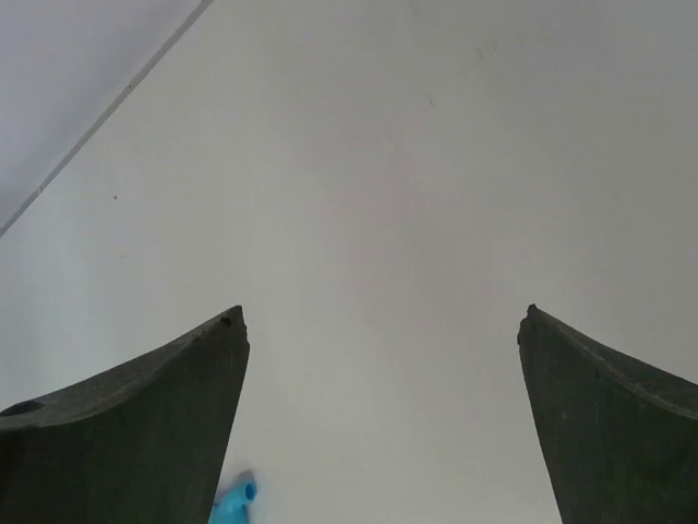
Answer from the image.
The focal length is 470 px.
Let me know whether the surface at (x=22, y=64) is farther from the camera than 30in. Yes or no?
No.

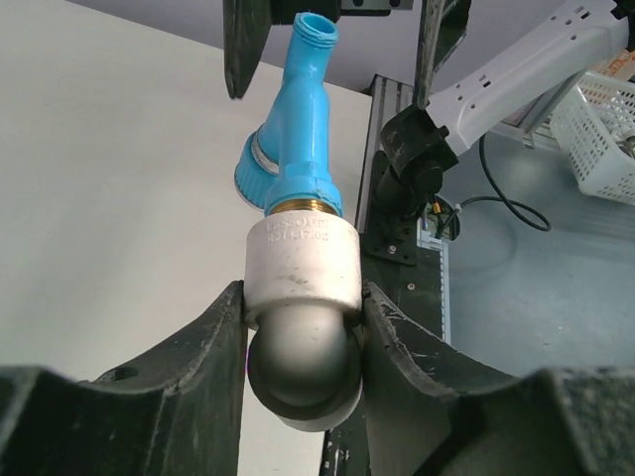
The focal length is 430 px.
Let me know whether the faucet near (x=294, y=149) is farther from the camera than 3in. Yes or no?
Yes.

